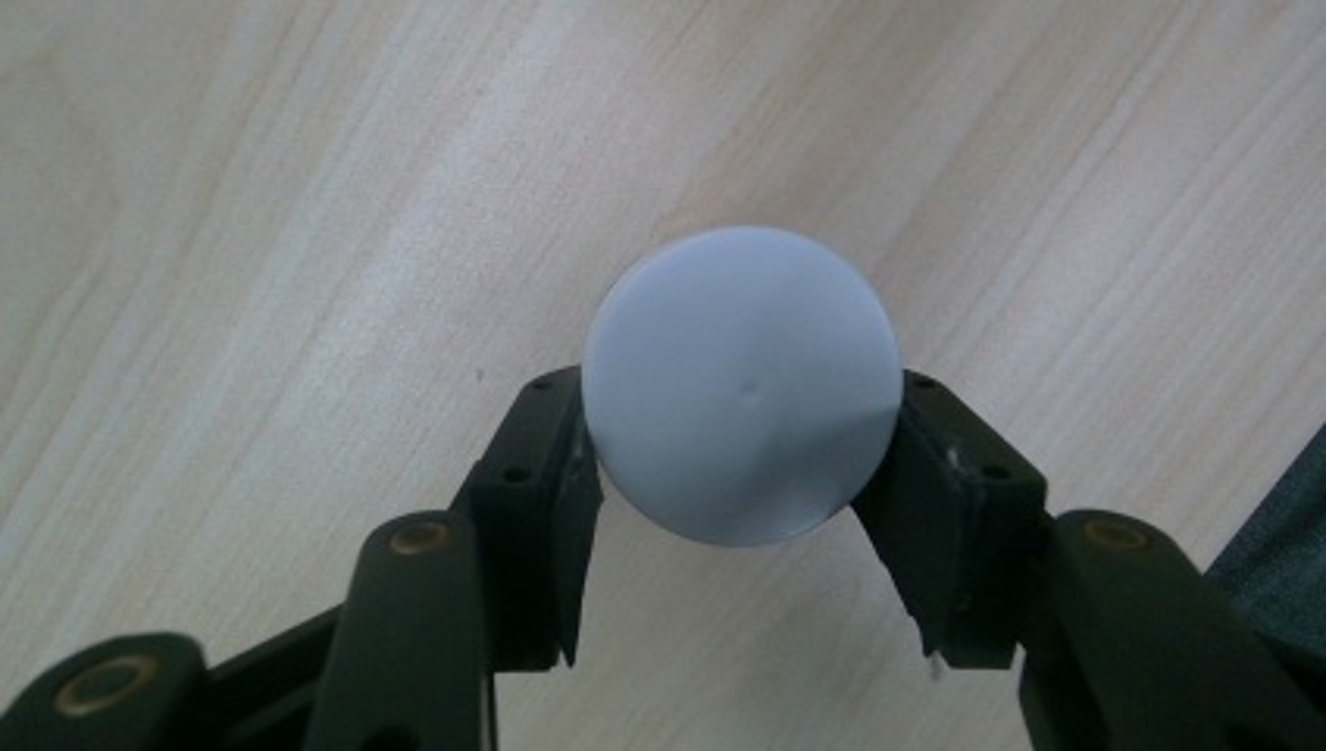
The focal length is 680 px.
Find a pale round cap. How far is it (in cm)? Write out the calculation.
Pixel: (742, 405)
Edge pixels: (742, 226), (742, 546)
Apparent size = 546 - 226 = 320 px
Actual size ≈ 4.0 cm
Distance = focal length · actual size / apparent size = 680 · 4.0 / 320 = 8.5 cm
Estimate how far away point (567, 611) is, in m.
0.079
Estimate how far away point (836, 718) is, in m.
0.156
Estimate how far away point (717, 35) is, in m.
0.129
